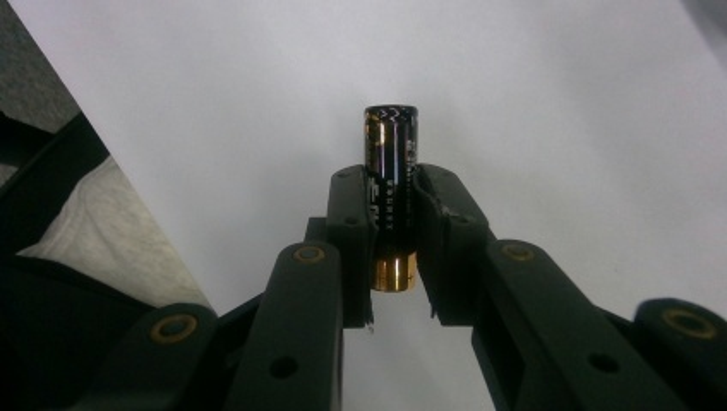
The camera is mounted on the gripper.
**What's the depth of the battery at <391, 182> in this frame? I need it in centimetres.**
About 9.6 centimetres.

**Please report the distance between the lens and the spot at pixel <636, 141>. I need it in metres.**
About 0.117 metres.

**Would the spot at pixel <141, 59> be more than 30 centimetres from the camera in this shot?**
No.

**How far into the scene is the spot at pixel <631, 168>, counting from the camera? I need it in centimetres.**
About 11.8 centimetres.

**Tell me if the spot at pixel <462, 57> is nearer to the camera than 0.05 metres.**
No.

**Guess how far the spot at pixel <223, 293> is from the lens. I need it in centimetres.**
About 13.7 centimetres.

